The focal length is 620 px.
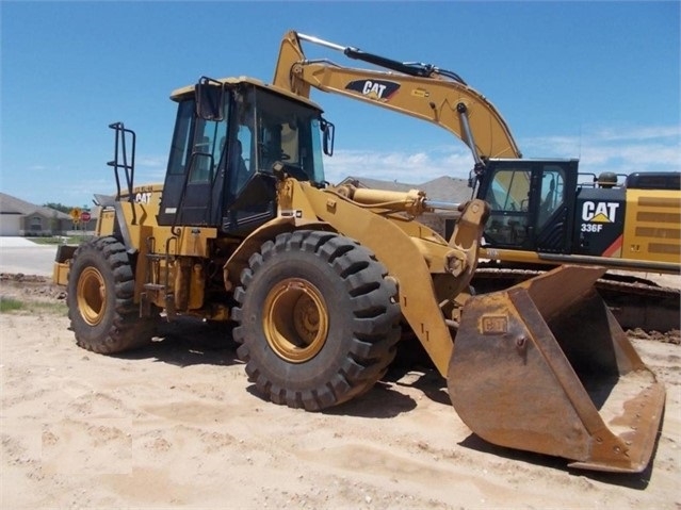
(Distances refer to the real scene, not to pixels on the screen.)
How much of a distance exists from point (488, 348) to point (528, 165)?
577 cm

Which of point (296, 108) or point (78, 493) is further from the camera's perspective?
point (296, 108)

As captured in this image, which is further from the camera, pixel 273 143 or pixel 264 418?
pixel 273 143

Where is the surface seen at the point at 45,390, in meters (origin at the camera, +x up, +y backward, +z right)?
(-1.12, -5.11, -2.44)

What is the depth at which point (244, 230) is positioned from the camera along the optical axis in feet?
19.7

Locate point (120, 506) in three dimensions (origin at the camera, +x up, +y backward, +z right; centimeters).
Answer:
(-129, -317, -113)

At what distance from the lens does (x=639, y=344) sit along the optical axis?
8.10 metres

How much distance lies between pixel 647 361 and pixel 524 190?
301 cm

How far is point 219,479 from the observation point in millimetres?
3434

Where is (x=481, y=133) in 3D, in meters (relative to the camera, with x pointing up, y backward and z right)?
(1.80, -9.12, 2.08)

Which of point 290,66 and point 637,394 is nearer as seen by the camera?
point 637,394

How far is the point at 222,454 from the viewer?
12.4 ft

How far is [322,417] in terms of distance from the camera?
440 centimetres

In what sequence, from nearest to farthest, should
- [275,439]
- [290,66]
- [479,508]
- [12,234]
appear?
[479,508] < [275,439] < [290,66] < [12,234]

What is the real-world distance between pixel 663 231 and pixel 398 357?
4798mm

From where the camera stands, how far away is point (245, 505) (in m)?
3.16

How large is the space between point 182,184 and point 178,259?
83 cm

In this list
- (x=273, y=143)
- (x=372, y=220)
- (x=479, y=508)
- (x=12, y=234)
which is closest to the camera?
(x=479, y=508)

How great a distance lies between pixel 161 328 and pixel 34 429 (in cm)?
360

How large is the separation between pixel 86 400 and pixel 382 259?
2.55 metres

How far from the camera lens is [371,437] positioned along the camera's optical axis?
405cm

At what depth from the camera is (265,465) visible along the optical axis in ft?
11.8

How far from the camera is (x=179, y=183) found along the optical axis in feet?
21.6
